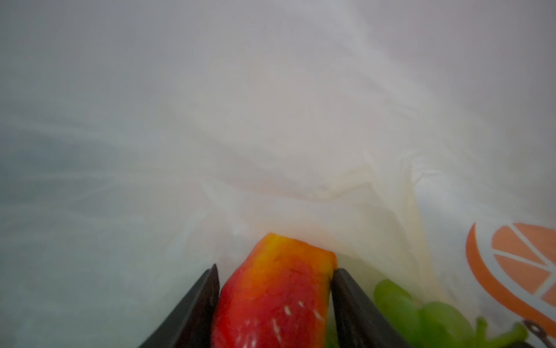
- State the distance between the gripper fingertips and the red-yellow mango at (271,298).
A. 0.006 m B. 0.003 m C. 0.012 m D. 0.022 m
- D
